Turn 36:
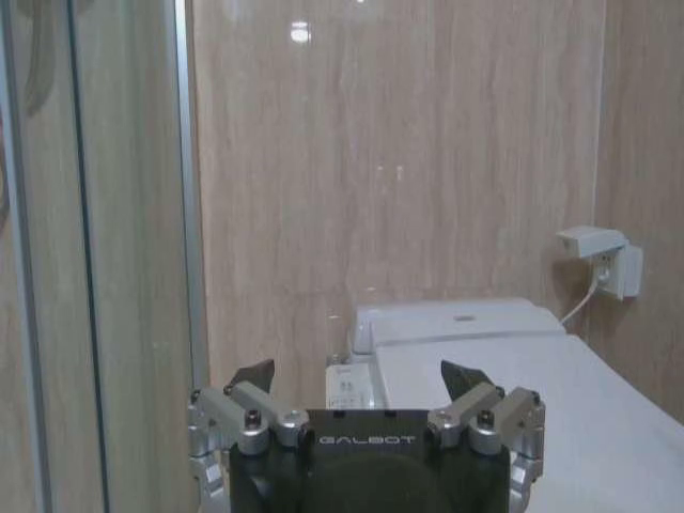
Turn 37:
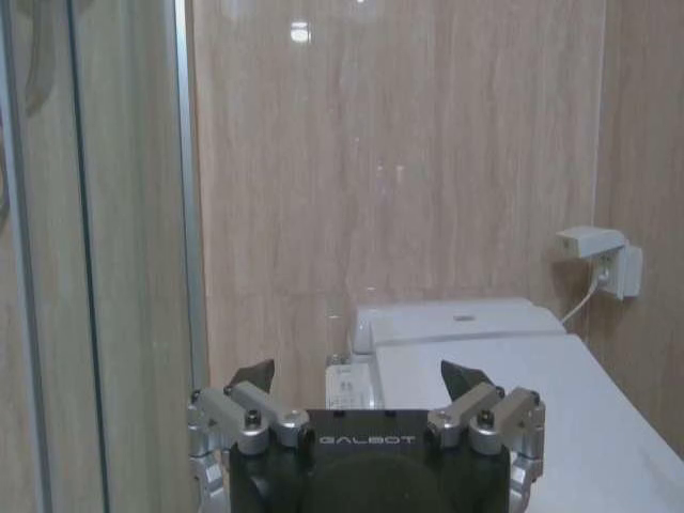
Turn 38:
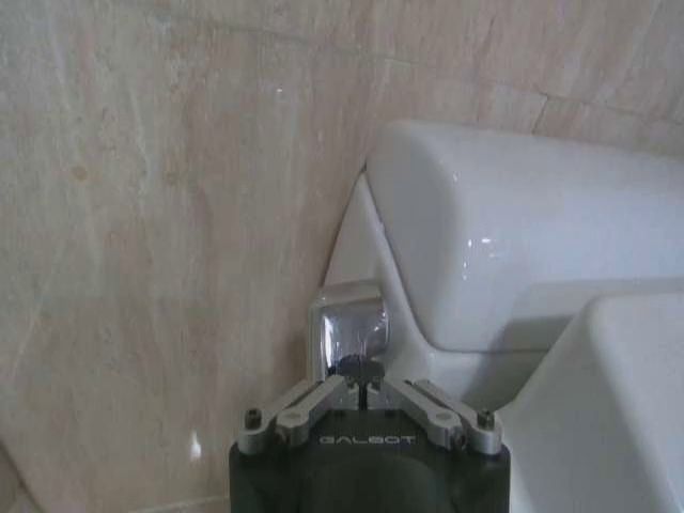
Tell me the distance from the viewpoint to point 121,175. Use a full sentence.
The photo places point 121,175 at a depth of 288 mm.

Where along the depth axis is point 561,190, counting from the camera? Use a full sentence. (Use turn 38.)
Relative to the camera, point 561,190 sits at a depth of 232 mm.

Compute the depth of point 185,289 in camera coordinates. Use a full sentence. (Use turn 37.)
The camera is separated from point 185,289 by 858 mm.

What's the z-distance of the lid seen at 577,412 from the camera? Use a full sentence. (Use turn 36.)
From where the picture was taken, the lid seen at 577,412 is about 528 mm away.

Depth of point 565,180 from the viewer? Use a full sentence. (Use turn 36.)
From where the picture was taken, point 565,180 is about 956 mm away.

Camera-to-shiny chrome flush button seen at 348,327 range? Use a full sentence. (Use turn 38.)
The camera depth at the shiny chrome flush button seen at 348,327 is 232 mm.

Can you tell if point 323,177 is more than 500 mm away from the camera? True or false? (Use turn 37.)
true

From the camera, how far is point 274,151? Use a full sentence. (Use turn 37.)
In camera coordinates, point 274,151 has a depth of 895 mm.

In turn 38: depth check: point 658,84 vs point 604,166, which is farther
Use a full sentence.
From the camera's viewpoint, the farther of point 658,84 and point 604,166 is point 658,84.

